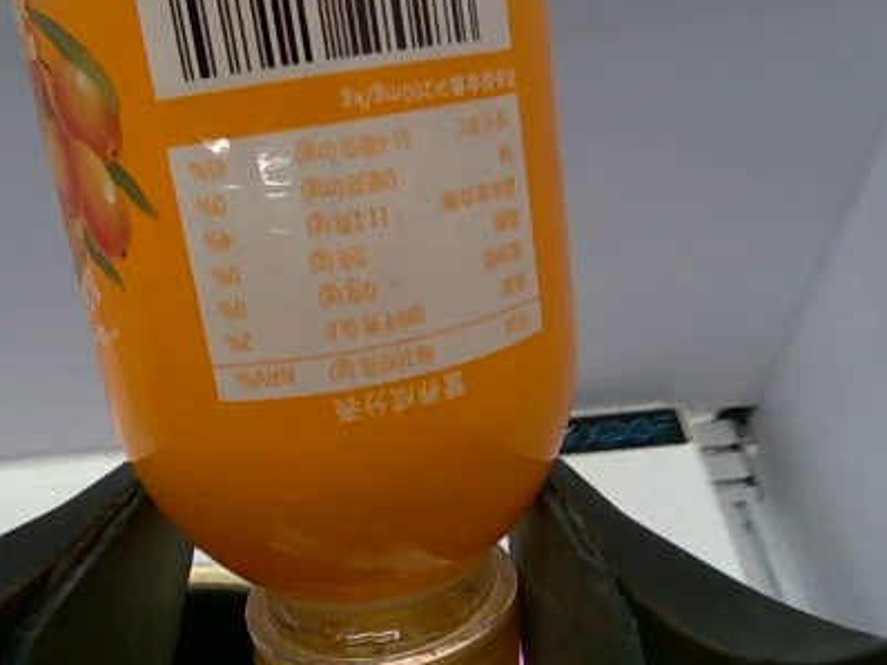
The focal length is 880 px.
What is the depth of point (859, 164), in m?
0.490
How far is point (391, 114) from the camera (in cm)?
8.6
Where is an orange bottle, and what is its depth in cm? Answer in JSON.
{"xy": [284, 10], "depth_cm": 8.1}
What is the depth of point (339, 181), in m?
0.086
